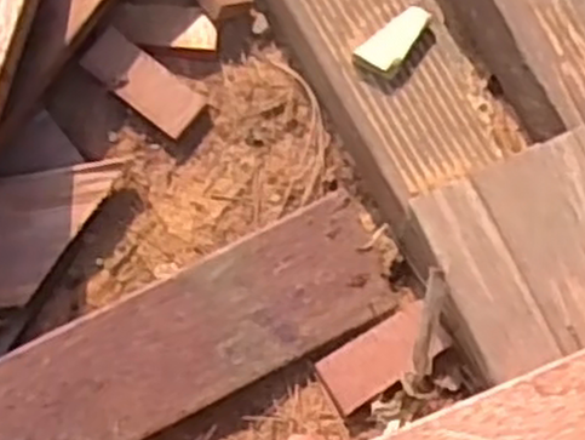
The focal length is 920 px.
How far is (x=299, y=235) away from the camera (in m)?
0.46

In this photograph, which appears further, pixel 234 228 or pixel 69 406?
pixel 234 228

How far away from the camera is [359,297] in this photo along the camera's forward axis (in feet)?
1.51

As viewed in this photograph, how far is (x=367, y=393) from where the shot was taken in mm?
451

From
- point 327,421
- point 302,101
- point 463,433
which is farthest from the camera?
point 302,101

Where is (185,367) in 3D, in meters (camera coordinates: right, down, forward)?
(-0.052, 0.072, 0.440)

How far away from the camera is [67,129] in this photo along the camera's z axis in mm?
489

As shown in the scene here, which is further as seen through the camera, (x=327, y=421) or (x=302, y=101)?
(x=302, y=101)

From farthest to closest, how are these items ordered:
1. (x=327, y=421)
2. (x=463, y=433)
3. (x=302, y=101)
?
(x=302, y=101), (x=327, y=421), (x=463, y=433)

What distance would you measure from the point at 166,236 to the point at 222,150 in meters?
0.06

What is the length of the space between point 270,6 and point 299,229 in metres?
0.13

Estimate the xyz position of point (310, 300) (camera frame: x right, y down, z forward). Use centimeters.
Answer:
(0.9, 4.0, 45.5)

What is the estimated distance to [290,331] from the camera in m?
0.45

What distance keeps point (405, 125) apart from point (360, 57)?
0.04 metres

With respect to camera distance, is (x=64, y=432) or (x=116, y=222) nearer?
(x=64, y=432)

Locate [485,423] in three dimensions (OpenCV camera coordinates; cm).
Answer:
(8.2, 8.6, 38.7)

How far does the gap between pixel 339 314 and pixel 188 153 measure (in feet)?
0.39

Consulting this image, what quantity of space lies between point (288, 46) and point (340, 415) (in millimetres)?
201

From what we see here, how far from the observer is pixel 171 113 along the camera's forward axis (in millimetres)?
485

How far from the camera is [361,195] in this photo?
48.9 centimetres

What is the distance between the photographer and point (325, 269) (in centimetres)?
45.7

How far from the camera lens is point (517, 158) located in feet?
1.42

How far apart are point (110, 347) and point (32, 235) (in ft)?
0.24
